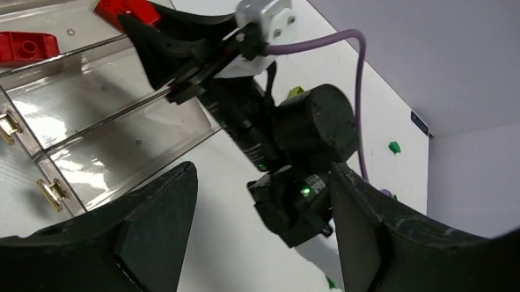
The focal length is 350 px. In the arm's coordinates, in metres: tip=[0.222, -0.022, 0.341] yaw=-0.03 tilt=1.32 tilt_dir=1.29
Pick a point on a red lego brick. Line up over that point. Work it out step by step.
Red lego brick: pixel (22, 48)
Going straight down, the gripper lands at: (63, 215)
Offset right in the image ≈ -0.075 m
Offset up in the image ≈ 0.167 m
Image right, in the arm's axes = (cos(yaw), sin(yaw)) = (cos(-0.03), sin(-0.03)) = (1.000, -0.030)
Image up, in the arm's axes = (-sin(yaw), cos(yaw)) = (0.030, 1.000)
Move = offset right × image right + offset up × image up = -0.075 × (1.000, -0.030) + 0.167 × (0.030, 1.000) = (-0.070, 0.169) m
Target = tip + move = (0.222, -0.022) + (-0.070, 0.169) = (0.152, 0.147) m
Distance to move = √((-0.070)² + 0.169²) = 0.183 m
Lined up already (within 0.02 m)? 0.183 ≥ 0.02, so no
